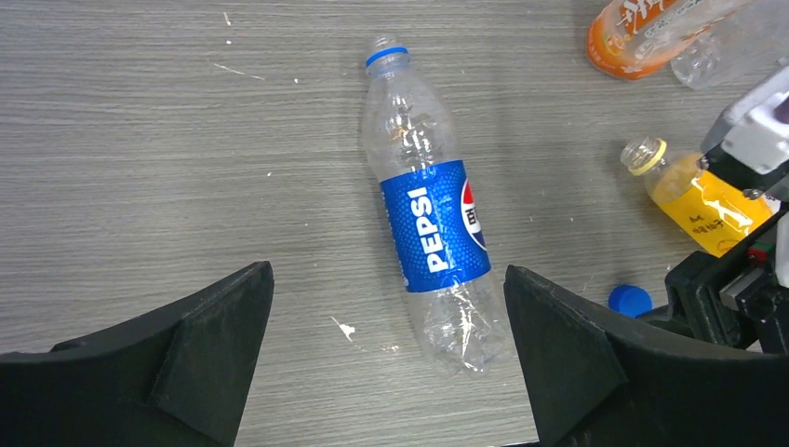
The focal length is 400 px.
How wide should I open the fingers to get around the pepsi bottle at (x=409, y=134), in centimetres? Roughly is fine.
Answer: 6 centimetres
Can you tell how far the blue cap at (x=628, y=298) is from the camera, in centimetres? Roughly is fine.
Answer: 31 centimetres
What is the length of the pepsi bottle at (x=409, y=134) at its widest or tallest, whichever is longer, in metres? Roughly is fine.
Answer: 0.23 metres
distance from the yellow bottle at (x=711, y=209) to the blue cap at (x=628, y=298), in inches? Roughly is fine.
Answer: 3 inches
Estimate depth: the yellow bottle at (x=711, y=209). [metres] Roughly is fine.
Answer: 0.29 metres
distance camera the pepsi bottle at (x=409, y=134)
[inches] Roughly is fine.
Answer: 10 inches
